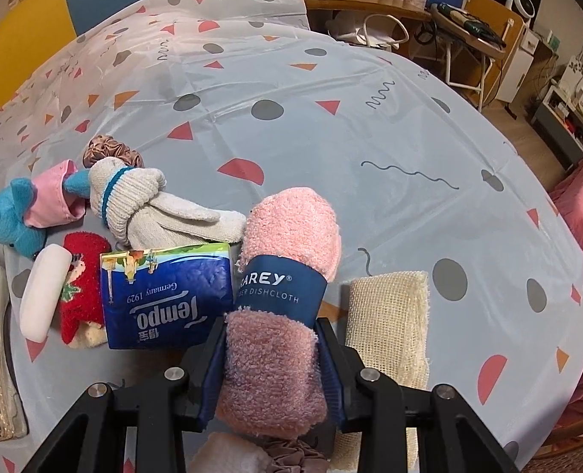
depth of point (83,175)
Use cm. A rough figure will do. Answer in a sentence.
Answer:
It's 15cm away.
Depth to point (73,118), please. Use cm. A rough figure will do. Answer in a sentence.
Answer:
It's 26cm away.
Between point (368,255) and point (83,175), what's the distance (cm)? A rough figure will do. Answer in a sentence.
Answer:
It comes to 21cm.
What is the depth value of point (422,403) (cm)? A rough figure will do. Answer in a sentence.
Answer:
It's about 6cm away.
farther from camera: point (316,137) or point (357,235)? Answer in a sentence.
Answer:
The more distant is point (316,137).
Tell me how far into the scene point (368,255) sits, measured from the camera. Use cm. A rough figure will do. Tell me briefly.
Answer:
16cm, roughly.
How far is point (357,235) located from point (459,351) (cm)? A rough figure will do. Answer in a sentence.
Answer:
I get 11cm.
